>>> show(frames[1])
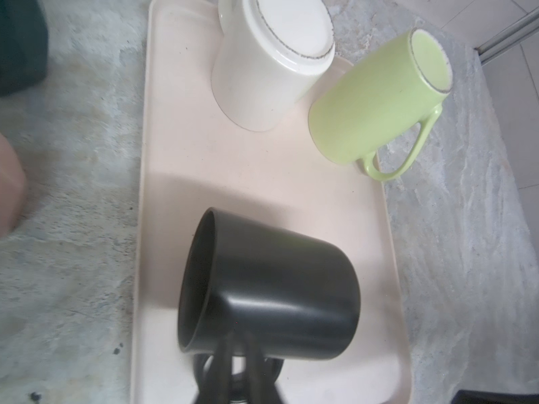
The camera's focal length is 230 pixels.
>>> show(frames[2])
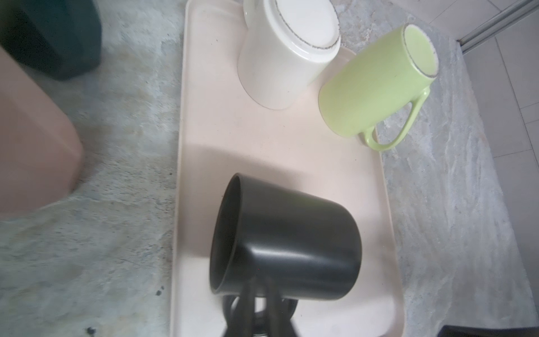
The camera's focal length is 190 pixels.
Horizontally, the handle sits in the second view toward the right.
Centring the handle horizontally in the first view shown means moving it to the left.
